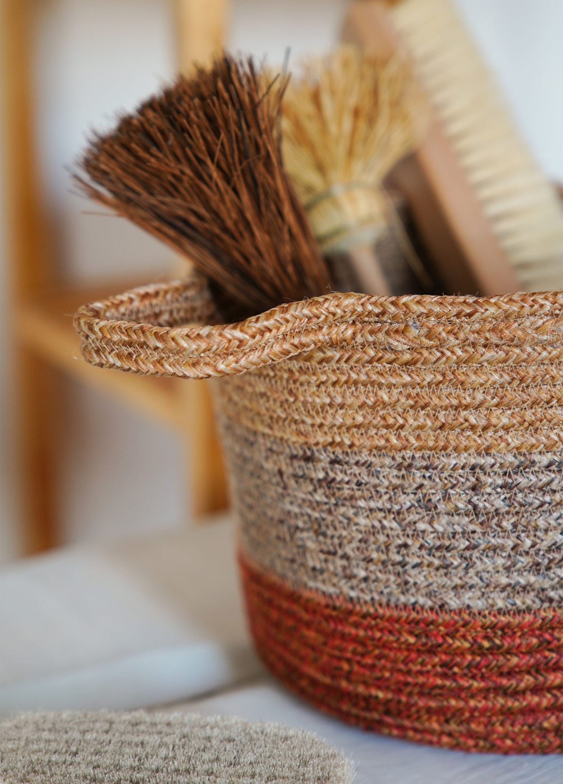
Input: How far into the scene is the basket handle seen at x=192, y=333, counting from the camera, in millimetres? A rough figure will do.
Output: 396 mm
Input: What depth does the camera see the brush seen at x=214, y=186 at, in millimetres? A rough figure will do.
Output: 451 mm
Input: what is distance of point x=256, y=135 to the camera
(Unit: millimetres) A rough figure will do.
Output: 449 mm
